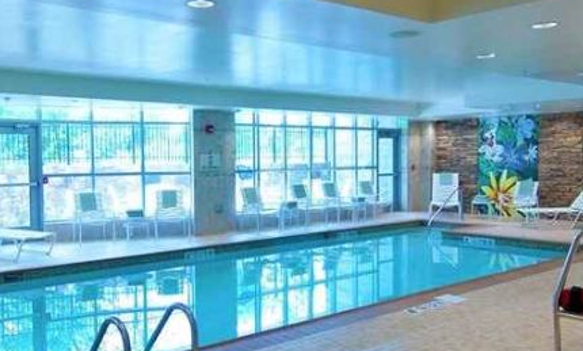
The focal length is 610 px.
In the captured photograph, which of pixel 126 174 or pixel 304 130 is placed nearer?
pixel 126 174

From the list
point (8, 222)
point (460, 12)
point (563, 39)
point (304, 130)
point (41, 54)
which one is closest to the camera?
point (460, 12)

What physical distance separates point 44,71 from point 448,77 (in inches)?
208

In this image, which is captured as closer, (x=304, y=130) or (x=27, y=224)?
(x=27, y=224)

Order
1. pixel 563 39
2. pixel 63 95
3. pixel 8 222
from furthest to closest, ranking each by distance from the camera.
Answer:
pixel 8 222
pixel 63 95
pixel 563 39

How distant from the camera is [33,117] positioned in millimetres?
10010

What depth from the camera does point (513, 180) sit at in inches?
577

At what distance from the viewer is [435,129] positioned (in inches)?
631

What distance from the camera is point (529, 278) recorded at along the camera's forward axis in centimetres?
671

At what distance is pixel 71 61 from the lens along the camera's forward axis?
669 centimetres

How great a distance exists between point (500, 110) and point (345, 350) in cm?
1011

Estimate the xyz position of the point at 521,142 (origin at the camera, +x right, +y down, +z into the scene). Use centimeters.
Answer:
(521, -74, 1447)

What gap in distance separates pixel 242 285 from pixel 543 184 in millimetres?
9198

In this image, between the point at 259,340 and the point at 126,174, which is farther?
the point at 126,174

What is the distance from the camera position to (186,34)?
5237mm

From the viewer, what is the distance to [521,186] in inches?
526

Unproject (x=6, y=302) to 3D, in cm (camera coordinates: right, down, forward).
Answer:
(-309, 138, 631)

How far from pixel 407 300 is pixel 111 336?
2688mm

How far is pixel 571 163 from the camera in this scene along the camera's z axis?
13728mm

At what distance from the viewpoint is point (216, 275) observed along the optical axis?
26.7 ft

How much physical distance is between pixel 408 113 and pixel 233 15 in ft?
33.3

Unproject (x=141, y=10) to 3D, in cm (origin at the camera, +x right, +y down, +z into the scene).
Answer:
(-94, -103, 376)

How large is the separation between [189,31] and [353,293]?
3.60 metres
